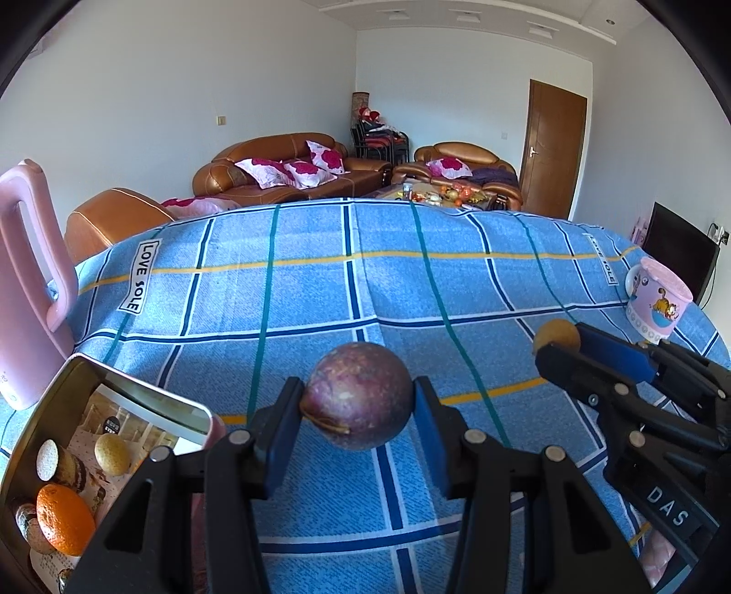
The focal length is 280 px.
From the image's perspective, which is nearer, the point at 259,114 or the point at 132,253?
the point at 132,253

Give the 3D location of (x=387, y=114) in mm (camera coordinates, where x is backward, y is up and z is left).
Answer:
(-3399, 2959, -442)

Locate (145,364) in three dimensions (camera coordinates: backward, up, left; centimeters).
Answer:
(-18.0, -4.3, 17.5)

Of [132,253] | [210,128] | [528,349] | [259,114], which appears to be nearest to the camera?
[528,349]

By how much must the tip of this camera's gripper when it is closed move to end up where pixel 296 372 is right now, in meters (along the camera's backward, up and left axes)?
(-0.057, -0.007, 0.042)

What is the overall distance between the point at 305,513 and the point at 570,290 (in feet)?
1.179

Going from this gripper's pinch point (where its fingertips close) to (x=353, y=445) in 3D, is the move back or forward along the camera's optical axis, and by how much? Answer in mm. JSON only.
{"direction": "back", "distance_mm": 29}

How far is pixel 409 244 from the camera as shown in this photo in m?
0.278

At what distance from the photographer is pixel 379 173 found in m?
2.894

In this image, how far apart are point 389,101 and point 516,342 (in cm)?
441.3

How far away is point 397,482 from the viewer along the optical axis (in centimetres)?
12.8

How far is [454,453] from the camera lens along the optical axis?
0.072 meters

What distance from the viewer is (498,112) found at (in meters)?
2.746

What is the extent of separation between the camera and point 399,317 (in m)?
0.231

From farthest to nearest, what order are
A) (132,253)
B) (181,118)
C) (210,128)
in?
(210,128) > (181,118) > (132,253)

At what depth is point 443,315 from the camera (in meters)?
0.235

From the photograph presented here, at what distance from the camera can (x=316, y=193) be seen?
205.6 centimetres

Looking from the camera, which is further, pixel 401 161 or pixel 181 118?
pixel 401 161

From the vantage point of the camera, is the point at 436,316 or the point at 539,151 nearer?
the point at 436,316

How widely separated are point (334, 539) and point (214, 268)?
252 mm

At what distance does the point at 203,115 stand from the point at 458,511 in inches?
108.12

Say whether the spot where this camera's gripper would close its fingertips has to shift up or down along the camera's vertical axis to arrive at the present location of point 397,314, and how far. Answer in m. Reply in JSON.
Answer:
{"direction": "up", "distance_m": 0.033}

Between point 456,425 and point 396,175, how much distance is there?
3351 mm

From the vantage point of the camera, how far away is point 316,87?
2667 mm

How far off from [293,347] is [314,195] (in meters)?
2.076

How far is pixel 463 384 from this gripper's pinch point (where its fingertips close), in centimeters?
9.0

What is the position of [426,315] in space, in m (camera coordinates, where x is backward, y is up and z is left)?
(-0.234, -0.003, -0.058)
